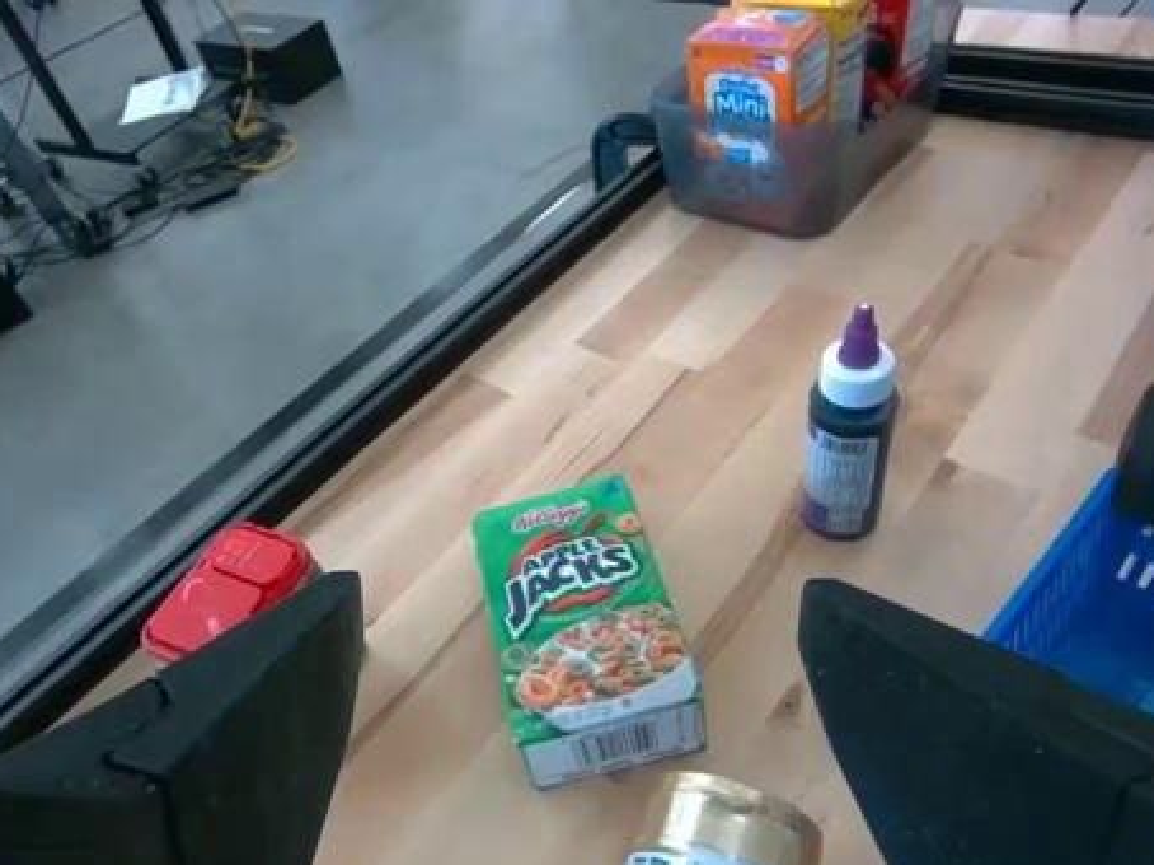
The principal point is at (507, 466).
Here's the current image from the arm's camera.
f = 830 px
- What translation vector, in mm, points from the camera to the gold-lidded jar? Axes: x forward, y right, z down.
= (254, 66, 121)
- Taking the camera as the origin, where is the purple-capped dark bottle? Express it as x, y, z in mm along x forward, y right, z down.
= (335, 138, -15)
